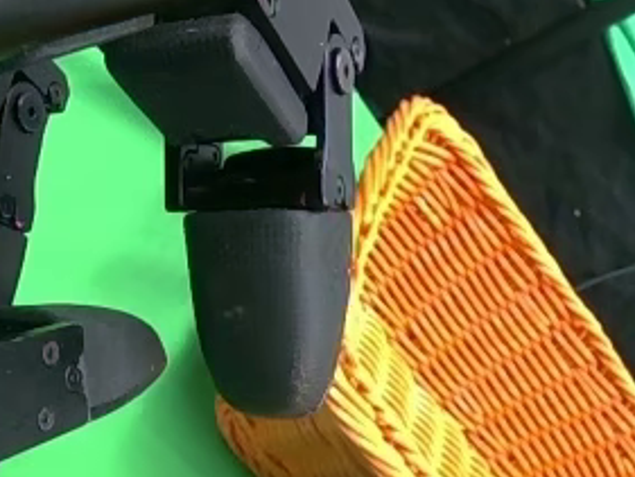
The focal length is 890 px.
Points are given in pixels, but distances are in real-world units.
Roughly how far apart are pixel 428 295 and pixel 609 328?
0.504m

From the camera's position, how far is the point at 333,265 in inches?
5.36

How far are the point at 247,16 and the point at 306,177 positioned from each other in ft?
0.088

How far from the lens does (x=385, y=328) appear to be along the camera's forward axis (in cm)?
43.9

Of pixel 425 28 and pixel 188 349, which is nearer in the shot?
pixel 188 349

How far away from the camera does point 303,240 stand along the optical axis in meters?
0.130

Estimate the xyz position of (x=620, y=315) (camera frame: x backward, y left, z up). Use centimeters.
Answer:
(-87.5, -28.6, -7.3)

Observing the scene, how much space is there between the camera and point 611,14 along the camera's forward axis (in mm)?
720

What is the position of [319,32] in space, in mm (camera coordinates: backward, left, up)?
(-130, 0, 30)

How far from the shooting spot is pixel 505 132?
2.676 feet

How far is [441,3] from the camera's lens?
773 millimetres

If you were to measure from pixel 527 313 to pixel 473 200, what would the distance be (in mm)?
63

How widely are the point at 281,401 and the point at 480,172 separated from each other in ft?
0.984

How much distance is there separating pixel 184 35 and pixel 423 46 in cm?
71.2

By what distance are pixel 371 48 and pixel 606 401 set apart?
0.448 metres

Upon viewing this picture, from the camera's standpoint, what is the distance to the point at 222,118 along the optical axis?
123 millimetres

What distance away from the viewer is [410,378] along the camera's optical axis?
1.435 ft

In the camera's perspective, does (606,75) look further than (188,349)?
Yes

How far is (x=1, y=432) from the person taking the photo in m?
0.101

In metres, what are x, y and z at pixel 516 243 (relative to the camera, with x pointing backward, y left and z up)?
(-0.429, -0.092, -0.002)
